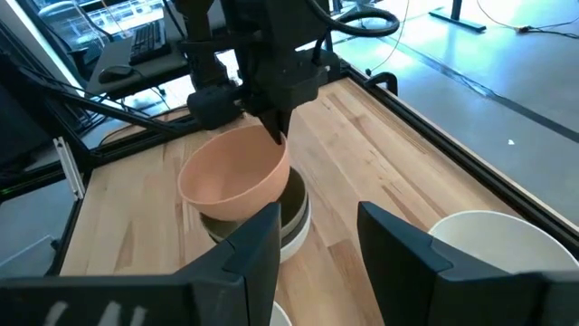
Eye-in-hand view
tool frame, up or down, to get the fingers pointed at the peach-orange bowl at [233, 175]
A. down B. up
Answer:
A
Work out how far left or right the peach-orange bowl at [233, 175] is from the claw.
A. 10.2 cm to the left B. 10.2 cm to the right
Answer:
A
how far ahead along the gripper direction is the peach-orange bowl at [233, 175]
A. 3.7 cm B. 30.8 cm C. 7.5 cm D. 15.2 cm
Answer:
B
